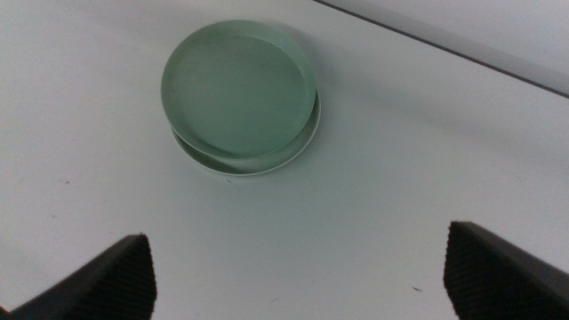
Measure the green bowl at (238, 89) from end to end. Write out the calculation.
Physical span ≈ 18.6 cm
Endpoints: (164, 110), (315, 84)
Span in the image = √((315 − 164)² + (110 − 84)²) = 153 px
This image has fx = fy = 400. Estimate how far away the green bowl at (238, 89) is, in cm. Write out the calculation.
Depth = focal length × physical span ÷ span in the image = 400 × 18.6 ÷ 153 = 48.6 cm
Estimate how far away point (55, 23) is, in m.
0.583
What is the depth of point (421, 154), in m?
0.478
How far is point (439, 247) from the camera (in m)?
0.430
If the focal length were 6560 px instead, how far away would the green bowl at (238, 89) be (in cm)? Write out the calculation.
Depth = focal length × physical span ÷ span in the image = 6560 × 18.6 ÷ 153 = 797.5 cm
